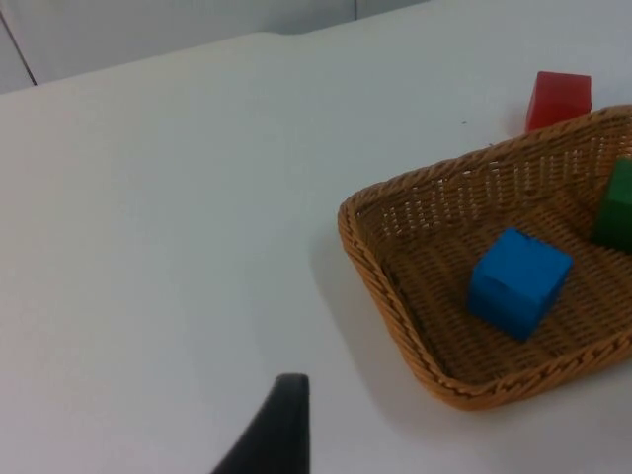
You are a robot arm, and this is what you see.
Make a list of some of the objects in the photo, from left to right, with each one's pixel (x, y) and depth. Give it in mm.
1. brown wicker basket: [415, 239], 499 mm
2. blue cube: [521, 276], 412 mm
3. red cube: [556, 97], 553 mm

